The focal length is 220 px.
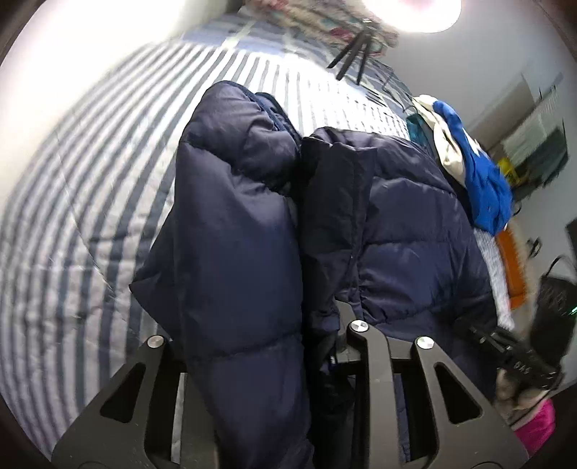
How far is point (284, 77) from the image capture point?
0.370 m

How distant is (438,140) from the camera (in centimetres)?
32.6

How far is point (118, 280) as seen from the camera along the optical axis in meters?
0.129

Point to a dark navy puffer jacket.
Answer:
(397, 223)

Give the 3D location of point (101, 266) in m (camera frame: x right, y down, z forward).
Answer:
(-0.145, 0.027, 0.128)

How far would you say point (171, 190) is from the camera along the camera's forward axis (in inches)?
6.91

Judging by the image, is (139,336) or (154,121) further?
(154,121)

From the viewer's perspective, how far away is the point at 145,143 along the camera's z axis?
0.186 metres

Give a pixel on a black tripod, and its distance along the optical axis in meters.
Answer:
(353, 54), 0.415 meters

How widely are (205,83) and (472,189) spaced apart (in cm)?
49.4

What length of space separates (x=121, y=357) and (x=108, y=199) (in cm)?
13.1

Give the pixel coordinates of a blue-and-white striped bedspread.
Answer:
(90, 180)

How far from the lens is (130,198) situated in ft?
0.518

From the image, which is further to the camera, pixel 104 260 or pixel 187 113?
pixel 187 113

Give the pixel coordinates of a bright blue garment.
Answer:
(479, 180)

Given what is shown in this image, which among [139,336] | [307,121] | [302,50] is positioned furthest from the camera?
[302,50]

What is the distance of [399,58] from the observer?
1.124 m

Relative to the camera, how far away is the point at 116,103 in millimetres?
195

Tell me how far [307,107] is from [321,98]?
0.066 metres

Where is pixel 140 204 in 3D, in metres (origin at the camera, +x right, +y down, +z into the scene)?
(-0.126, -0.024, 0.161)

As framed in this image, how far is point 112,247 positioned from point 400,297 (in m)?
0.220
